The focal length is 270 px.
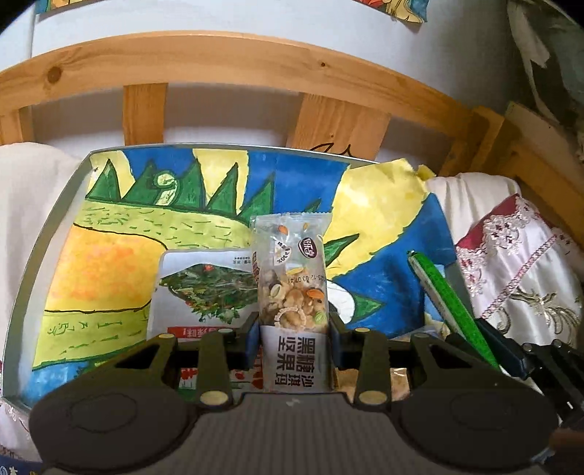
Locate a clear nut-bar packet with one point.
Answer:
(292, 292)

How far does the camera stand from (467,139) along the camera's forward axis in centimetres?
34.0

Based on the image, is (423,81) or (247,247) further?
(423,81)

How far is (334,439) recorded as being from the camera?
0.05 metres

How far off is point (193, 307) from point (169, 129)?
0.639 feet

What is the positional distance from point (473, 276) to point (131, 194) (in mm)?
338

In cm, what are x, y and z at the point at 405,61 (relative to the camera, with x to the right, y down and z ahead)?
(16.1, -27.8, 29.3)

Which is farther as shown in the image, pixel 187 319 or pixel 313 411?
pixel 187 319

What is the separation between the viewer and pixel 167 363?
0.237ft

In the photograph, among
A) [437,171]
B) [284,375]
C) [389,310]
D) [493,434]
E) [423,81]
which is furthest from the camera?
[437,171]

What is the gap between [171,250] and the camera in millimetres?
201

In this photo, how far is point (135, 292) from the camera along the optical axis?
177mm

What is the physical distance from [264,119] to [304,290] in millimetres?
223

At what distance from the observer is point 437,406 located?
5.1 centimetres

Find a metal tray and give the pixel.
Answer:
[62,208]

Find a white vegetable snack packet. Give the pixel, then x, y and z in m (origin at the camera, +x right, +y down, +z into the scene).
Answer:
(197, 289), at (-0.068, 0.025, 0.182)

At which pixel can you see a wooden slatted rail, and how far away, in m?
(234, 62), 0.205 m

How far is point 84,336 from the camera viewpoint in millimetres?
148

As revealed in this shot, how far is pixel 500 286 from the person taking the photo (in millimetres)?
208

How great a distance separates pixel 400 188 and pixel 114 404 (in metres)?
0.27

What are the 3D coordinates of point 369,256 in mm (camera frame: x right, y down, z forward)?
(65, 2, 230)
